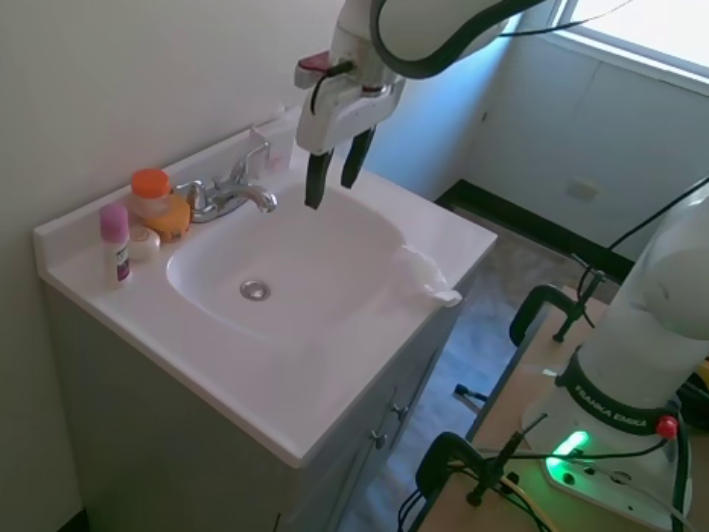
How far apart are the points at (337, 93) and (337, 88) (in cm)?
0.7
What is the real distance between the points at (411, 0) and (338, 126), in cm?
18.9
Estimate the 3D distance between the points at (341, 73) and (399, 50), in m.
0.121
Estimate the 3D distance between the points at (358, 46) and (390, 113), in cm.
16.2
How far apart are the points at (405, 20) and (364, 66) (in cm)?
13.7
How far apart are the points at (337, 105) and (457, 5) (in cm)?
18.1
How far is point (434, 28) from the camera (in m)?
0.536
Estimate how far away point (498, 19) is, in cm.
52.0
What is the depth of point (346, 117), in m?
0.710
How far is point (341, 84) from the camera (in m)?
0.680
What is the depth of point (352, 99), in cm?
69.9
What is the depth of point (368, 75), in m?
0.684
